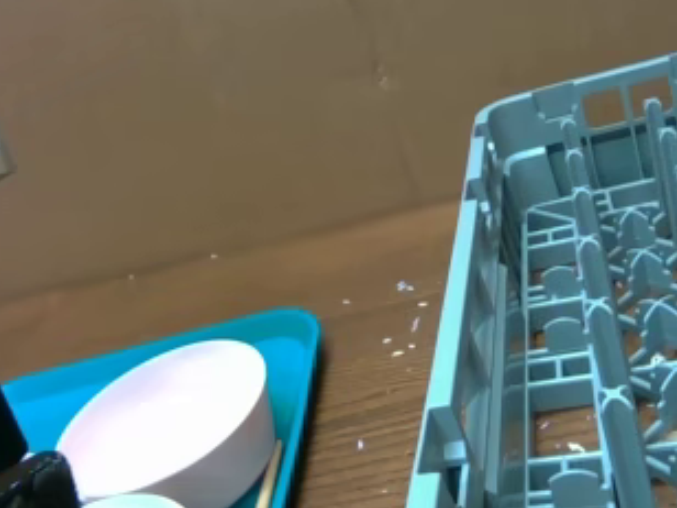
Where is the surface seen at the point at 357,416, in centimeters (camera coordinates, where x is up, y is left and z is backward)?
(-9.4, -1.2, -41.9)

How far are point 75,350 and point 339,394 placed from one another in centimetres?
30.2

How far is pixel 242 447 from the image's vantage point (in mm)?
372

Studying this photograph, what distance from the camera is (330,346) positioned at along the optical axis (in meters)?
0.50

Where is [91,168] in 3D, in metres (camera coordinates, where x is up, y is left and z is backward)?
(0.082, 0.231, -0.701)

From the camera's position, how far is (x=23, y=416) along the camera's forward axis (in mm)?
564

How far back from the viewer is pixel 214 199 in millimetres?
687

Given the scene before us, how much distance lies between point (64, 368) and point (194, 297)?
122 mm

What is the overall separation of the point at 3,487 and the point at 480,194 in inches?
12.74

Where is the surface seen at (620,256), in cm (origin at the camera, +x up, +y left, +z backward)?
(-0.2, -17.9, -43.4)

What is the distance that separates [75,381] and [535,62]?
0.44 meters

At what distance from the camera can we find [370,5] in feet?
1.84

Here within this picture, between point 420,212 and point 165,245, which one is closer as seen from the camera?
point 420,212

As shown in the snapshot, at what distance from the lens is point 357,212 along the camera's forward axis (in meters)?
0.66

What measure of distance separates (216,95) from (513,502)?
0.45 m

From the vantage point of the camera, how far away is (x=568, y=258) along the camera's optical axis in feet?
1.49

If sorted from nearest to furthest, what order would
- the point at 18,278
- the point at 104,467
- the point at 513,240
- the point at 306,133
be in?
the point at 104,467, the point at 513,240, the point at 306,133, the point at 18,278

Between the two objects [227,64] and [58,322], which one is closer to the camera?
[227,64]

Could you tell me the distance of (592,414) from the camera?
13.86 inches

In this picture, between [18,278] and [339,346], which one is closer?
[339,346]

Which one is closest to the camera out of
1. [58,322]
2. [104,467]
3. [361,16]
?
[104,467]

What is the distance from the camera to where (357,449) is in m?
0.40

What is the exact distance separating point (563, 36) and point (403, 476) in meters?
0.36
